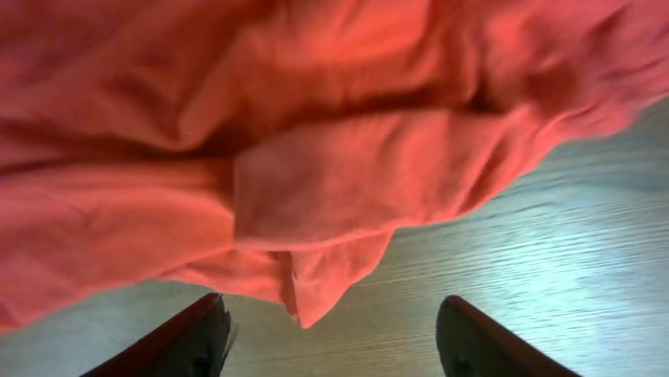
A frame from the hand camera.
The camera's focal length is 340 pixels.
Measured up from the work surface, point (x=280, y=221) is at twenty-two millimetres.
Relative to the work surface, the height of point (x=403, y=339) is zero millimetres.
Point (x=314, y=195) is eighteen millimetres above the work surface.
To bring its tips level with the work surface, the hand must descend one hundred millimetres.
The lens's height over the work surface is one hundred eighty-two millimetres.
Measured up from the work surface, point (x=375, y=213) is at sixteen millimetres.
